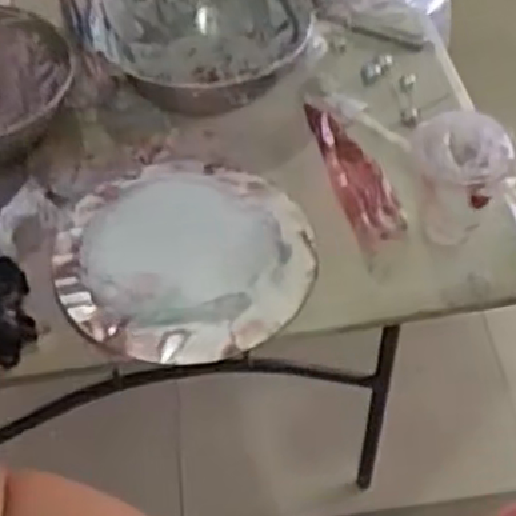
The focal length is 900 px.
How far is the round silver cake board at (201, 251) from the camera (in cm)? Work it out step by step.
Endpoints: (51, 266), (318, 266)
Actual span ~ 26.2 cm
Apparent span = 318 - 51 = 267 px
Depth = focal length * actual span / apparent span = 900 * 26.2 / 267 = 88.3 cm
